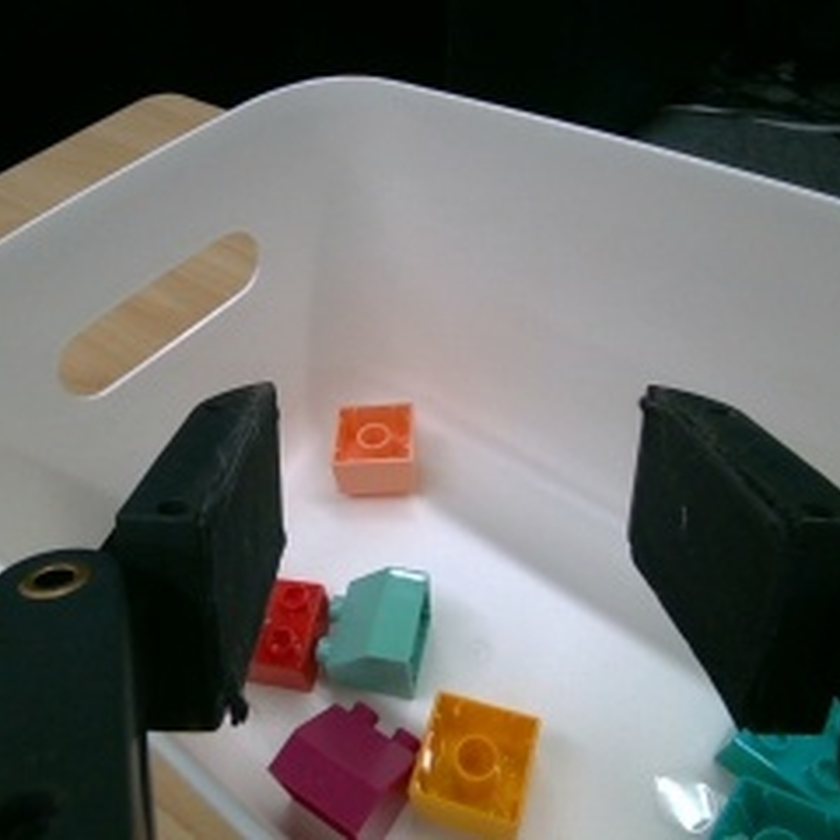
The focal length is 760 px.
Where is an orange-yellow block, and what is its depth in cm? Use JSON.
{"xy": [474, 764], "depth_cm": 22.5}
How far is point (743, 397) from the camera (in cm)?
22.6
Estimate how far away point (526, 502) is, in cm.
30.1
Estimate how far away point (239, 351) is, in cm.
28.6
